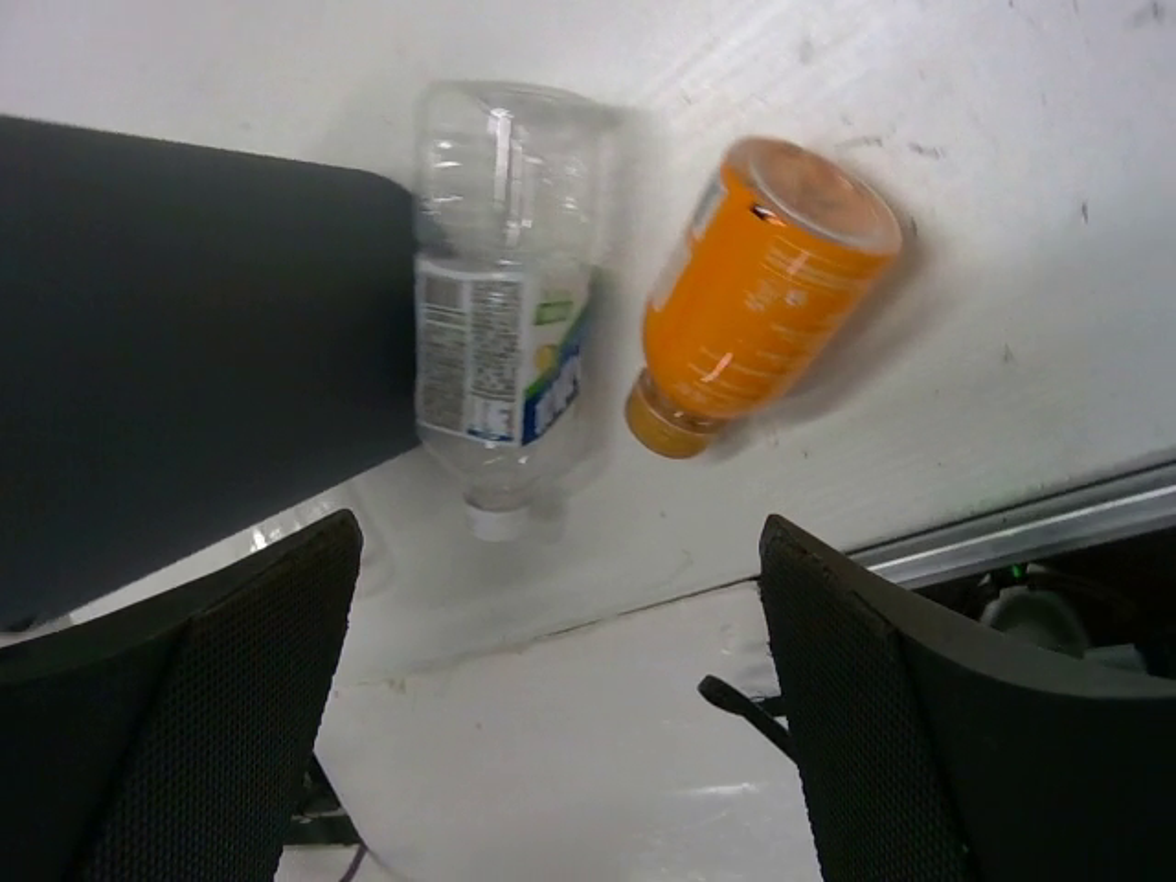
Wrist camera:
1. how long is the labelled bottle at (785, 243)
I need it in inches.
4.8 inches.
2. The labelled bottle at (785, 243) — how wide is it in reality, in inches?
Around 2.2 inches across.
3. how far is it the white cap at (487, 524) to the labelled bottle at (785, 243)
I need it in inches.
Somewhere around 7.6 inches.
